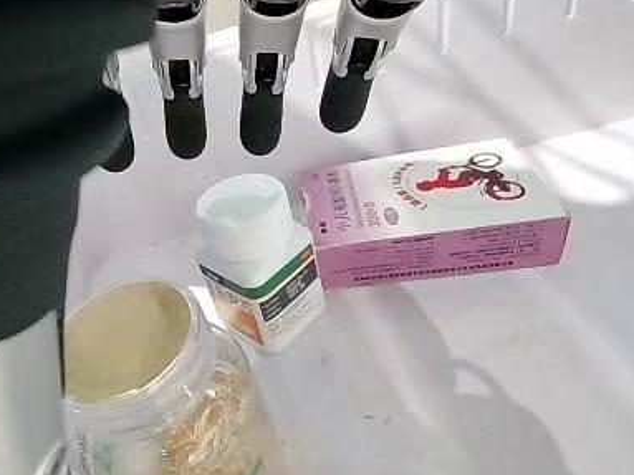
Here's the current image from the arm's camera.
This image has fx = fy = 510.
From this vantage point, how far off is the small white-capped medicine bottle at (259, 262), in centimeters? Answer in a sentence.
The distance from the camera to the small white-capped medicine bottle at (259, 262) comes out to 20.2 cm.
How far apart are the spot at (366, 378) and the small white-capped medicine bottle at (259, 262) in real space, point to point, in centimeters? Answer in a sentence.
Taking depth into account, the spot at (366, 378) and the small white-capped medicine bottle at (259, 262) are 6.4 cm apart.
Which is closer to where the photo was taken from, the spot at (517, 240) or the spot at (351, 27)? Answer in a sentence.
Weighing the spot at (517, 240) against the spot at (351, 27) for camera distance, the nearer is the spot at (351, 27).
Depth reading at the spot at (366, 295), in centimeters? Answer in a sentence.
From the lens, the spot at (366, 295) is about 24.4 cm away.
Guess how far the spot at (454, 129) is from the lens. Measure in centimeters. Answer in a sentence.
The camera is separated from the spot at (454, 129) by 28.7 cm.
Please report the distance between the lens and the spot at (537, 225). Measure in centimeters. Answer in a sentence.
The camera sees the spot at (537, 225) at a depth of 23.5 cm.
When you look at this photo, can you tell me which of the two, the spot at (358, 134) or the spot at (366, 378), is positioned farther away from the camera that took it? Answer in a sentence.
Out of the spot at (358, 134) and the spot at (366, 378), the one further from the camera is the spot at (358, 134).
